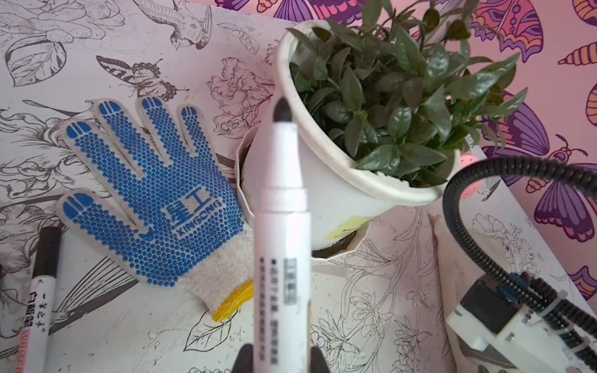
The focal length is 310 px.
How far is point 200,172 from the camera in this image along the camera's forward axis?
29.5 cm

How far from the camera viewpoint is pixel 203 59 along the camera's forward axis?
38.8cm

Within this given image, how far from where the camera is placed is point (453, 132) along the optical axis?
23.8 cm

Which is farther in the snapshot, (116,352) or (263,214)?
(116,352)

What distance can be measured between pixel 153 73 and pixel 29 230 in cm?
19.7

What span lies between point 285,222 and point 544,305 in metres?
0.251

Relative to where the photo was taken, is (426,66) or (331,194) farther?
(331,194)

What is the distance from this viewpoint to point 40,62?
0.928 ft

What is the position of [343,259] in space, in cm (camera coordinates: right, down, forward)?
(4.7, 7.3, 33.8)

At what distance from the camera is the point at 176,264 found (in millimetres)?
249

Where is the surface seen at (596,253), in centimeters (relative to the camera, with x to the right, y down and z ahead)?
(48.4, 10.2, 54.2)

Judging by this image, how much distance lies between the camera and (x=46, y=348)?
0.192m

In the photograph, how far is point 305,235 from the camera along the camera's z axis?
2.72 inches

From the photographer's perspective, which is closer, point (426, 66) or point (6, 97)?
point (426, 66)

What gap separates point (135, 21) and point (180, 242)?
0.892ft

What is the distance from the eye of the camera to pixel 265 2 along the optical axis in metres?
0.495

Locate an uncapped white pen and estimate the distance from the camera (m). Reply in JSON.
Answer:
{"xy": [282, 252], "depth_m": 0.067}

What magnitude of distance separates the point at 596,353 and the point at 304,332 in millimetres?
262
